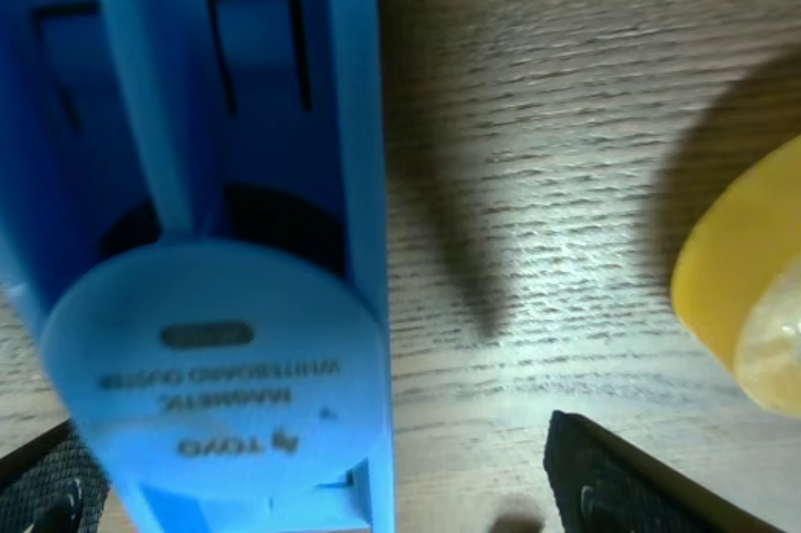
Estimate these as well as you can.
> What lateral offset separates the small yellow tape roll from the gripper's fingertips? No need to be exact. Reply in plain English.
Looks like 69 mm to the right.
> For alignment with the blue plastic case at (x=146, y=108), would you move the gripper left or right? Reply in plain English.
Should be left.
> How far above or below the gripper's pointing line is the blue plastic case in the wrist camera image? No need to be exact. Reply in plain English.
A correction of 63 mm up.
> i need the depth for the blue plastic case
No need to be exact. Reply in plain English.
About 55 mm.
